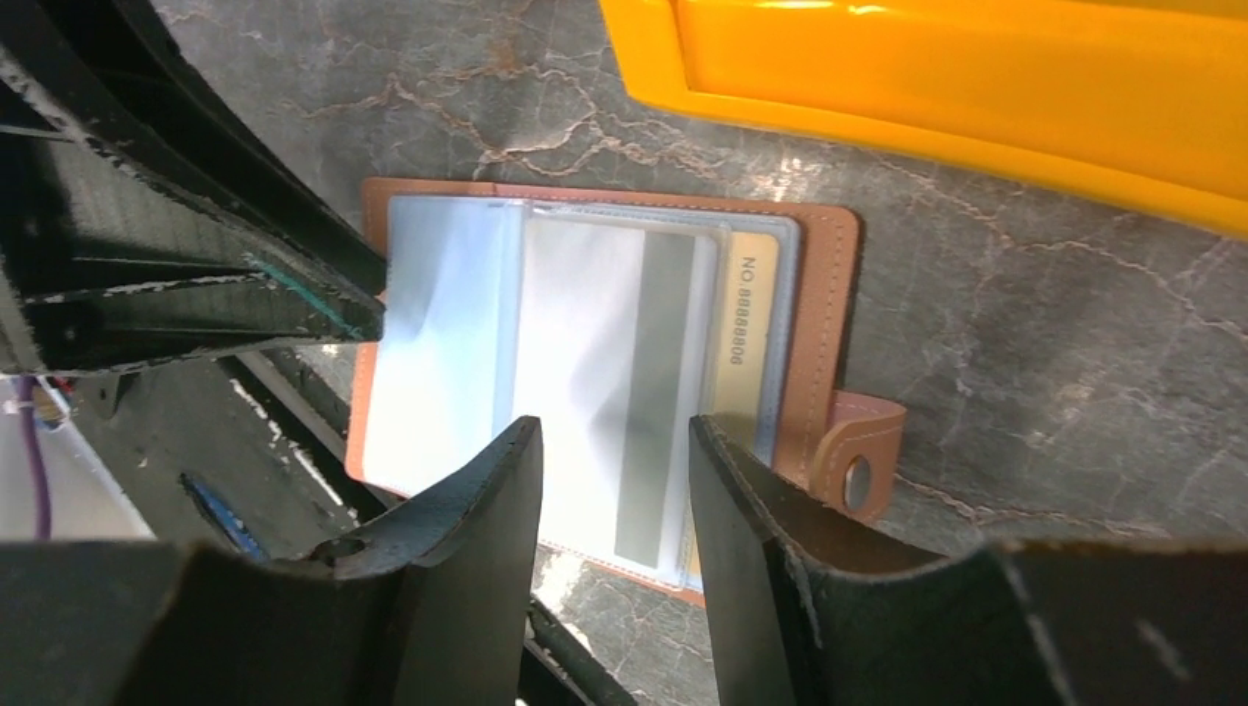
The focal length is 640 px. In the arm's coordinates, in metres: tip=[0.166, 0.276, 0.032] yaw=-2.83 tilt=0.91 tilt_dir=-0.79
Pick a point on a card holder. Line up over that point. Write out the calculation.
Card holder: at (824, 433)
Spot straight below the gripper: (646, 417)
Offset right in the picture: about 0.044 m
Offset up in the picture: about -0.001 m
Picture right, in the arm's axes = (cos(yaw), sin(yaw)) = (cos(-2.83), sin(-2.83)) = (-0.952, -0.307)
Picture up, in the arm's axes = (-sin(yaw), cos(yaw)) = (0.307, -0.952)
Move = offset right * picture right + offset up * picture up = 0.044 * (-0.952, -0.307) + (-0.001) * (0.307, -0.952) = (-0.042, -0.013) m
New position = tip + move = (0.166, 0.276) + (-0.042, -0.013) = (0.124, 0.263) m
Length of the move = sqrt((-0.042)^2 + (-0.013)^2) = 0.044 m
Lined up before the move (within 0.02 m)? 0.044 >= 0.02, so no
